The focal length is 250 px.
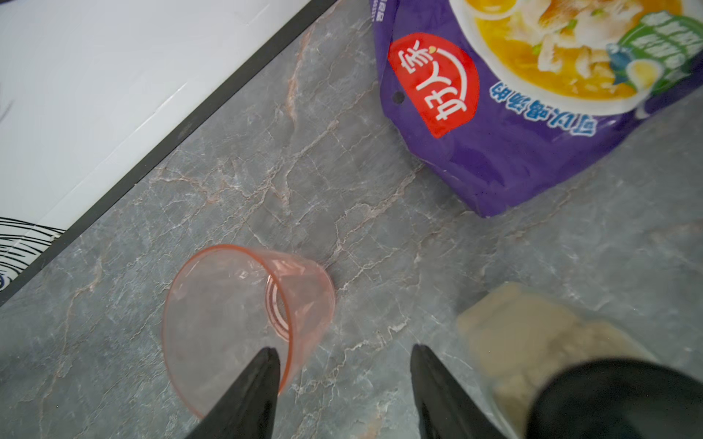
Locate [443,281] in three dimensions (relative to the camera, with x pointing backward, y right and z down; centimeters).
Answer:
(-15.4, 6.3, 3.8)

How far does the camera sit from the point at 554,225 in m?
0.14

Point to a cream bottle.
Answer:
[532, 341]

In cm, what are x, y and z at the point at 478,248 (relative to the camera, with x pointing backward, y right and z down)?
(-15.0, 8.2, 1.8)

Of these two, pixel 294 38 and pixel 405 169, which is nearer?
pixel 405 169

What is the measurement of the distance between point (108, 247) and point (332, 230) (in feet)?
0.83

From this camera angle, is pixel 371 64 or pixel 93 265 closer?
pixel 371 64

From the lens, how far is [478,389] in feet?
0.47

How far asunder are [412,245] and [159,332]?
0.24 meters

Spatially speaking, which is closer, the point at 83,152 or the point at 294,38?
the point at 294,38

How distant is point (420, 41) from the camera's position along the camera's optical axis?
162 mm

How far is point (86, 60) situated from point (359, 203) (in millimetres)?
239

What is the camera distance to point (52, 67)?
7.39 inches

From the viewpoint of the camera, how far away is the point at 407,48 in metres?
0.16

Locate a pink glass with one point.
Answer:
[228,315]

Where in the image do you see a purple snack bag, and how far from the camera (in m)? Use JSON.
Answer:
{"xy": [514, 114], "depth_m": 0.140}

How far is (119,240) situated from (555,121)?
0.37 meters

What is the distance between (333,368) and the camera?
0.17 meters

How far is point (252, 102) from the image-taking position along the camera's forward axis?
217mm

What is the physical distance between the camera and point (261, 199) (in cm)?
20.4
